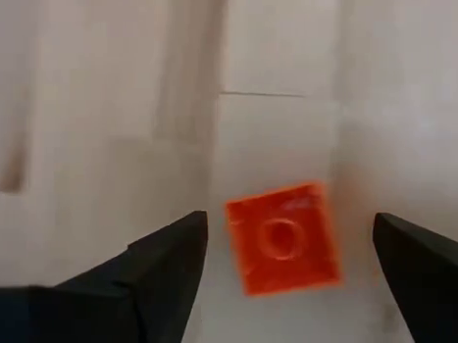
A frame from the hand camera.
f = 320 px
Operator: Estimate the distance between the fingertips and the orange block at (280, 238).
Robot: 0.4 in
